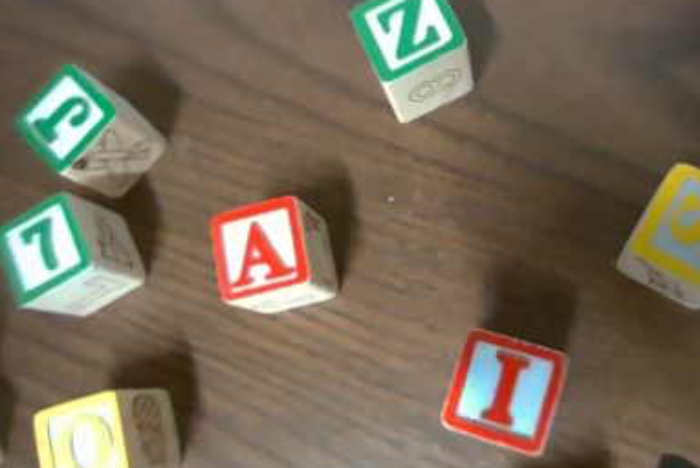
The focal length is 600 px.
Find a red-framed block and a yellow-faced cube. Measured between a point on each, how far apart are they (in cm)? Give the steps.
Red-framed block: pixel (508, 377), depth ≈ 16.8 cm
Yellow-faced cube: pixel (105, 435), depth ≈ 18.4 cm
Difference in the image plane ≈ 12.5 cm
Depth difference = 18.4 - 16.8 = 1.6 cm
Straight-line distance = √(difference in the image plane² + depth difference²) = √(12.5² + 1.6²) = 12.6 cm
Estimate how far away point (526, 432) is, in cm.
16.5
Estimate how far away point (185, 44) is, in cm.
23.4
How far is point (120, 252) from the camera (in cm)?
21.1
